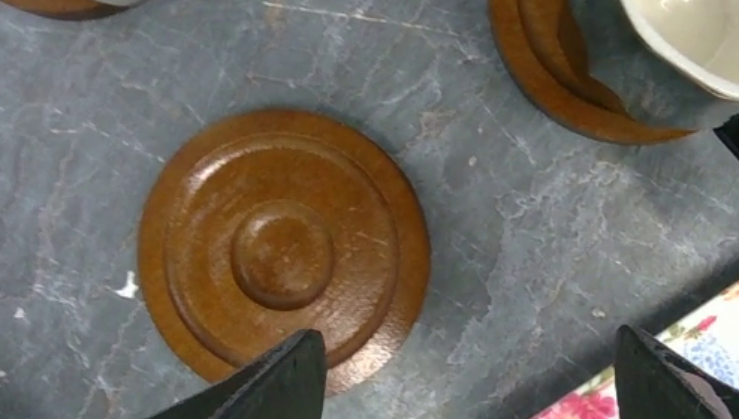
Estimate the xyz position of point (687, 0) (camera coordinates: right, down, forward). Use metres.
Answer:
(0.111, -0.074, 0.217)

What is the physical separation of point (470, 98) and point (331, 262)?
0.264ft

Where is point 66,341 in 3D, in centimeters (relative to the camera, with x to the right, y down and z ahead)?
(-11.9, 5.3, 27.5)

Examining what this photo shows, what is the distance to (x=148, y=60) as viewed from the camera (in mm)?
267

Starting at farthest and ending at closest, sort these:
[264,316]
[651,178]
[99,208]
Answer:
[99,208] → [264,316] → [651,178]

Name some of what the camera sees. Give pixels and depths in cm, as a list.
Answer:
- bare dark brown coaster [283,249]: 25.2 cm

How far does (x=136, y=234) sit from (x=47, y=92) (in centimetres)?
6.4

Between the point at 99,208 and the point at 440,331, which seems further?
the point at 99,208

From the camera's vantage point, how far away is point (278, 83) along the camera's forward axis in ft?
0.844

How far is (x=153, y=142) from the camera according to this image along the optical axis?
0.267 meters

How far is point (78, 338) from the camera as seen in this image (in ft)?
0.900

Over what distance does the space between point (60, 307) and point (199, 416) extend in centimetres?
20.3

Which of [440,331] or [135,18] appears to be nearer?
[440,331]

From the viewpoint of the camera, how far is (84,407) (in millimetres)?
274

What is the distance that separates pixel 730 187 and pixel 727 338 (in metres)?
0.056

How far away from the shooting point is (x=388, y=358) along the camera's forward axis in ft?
0.791

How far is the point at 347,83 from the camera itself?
25.2cm

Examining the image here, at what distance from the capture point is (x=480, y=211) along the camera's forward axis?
0.794 feet
